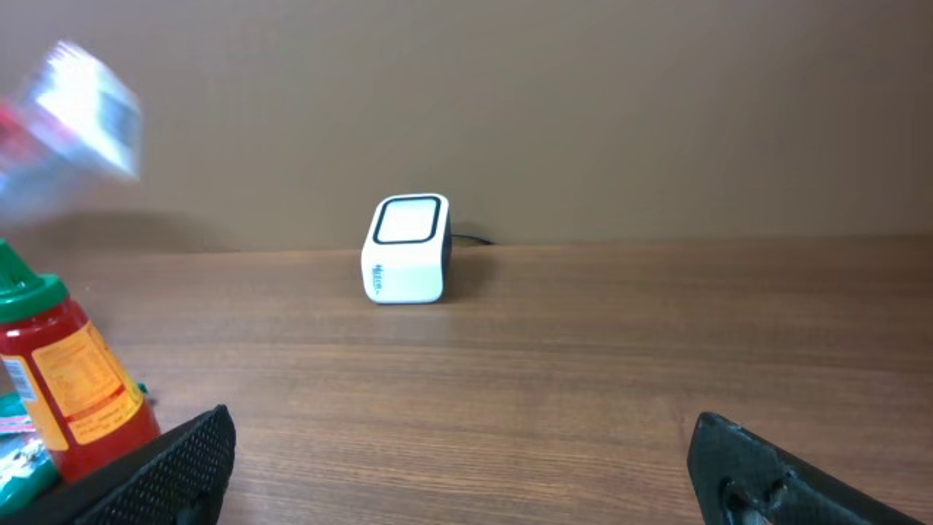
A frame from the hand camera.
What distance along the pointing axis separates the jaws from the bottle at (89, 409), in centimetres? 16.1
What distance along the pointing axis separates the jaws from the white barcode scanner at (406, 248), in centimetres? 39.7
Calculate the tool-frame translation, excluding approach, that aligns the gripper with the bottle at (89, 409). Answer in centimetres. left by 24.1, then down by 14.1
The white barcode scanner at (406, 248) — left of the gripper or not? yes
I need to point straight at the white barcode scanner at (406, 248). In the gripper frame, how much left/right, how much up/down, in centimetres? left by 6.3, then down by 12.9
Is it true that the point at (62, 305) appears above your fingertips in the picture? yes
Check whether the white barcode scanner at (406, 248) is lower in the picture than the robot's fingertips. no
